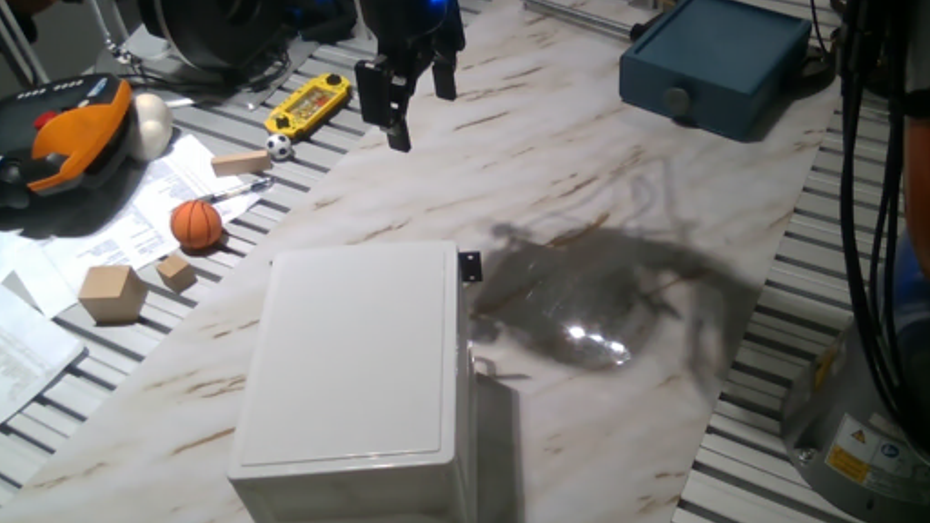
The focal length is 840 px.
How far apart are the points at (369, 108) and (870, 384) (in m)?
0.494
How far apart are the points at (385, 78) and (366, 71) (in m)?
0.018
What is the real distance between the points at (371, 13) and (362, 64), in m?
0.043
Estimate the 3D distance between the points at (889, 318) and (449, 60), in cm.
46.6
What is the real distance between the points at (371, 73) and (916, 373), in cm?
51.1
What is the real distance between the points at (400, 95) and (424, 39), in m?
0.057
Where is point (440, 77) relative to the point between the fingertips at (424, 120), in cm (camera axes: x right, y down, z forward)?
1.5, -4.5, 0.8
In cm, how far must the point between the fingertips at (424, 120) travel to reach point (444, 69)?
5.4
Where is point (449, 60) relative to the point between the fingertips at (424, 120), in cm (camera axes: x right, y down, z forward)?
2.7, -5.5, -1.7
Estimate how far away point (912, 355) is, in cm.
66.1
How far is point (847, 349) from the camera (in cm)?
71.4
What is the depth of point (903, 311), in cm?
67.2
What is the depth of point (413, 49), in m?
0.748
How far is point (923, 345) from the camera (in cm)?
65.8
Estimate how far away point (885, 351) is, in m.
0.675
